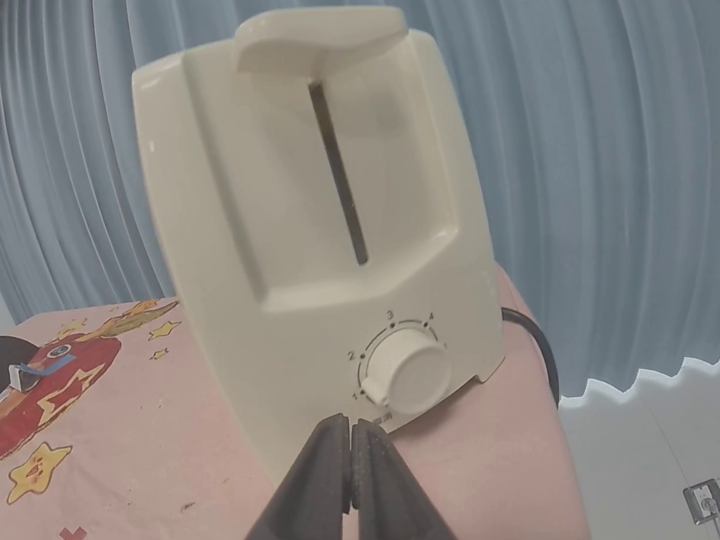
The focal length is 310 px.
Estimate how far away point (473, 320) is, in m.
0.128
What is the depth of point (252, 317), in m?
0.092
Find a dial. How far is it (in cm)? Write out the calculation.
Pixel: (405, 373)
Opposite edges: (374, 404), (438, 341)
Size in the image = √((438 − 374)² + (404 − 341)²) = 90 px
Physical size ≈ 3.1 cm
Depth = focal length × physical size ÷ size in the image = 310 × 3.1 ÷ 90 = 10.7 cm
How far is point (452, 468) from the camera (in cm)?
10.2
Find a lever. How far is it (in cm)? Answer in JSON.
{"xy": [322, 37], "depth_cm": 7.6}
